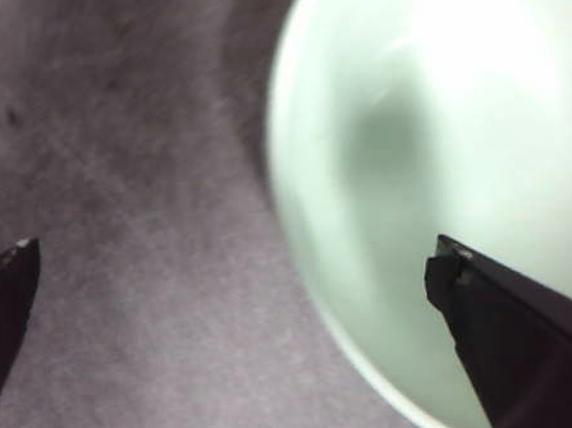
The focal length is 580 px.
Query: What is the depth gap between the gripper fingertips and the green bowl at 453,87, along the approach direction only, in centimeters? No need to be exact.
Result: 6 centimeters
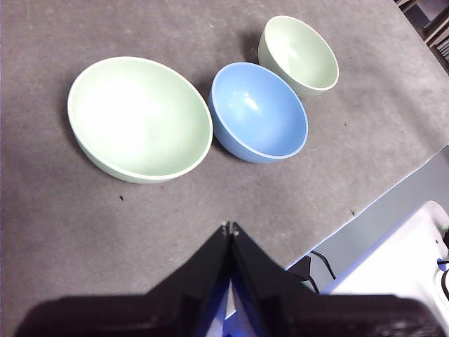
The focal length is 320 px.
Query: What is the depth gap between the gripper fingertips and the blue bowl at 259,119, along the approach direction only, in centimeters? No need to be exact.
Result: 32 centimeters
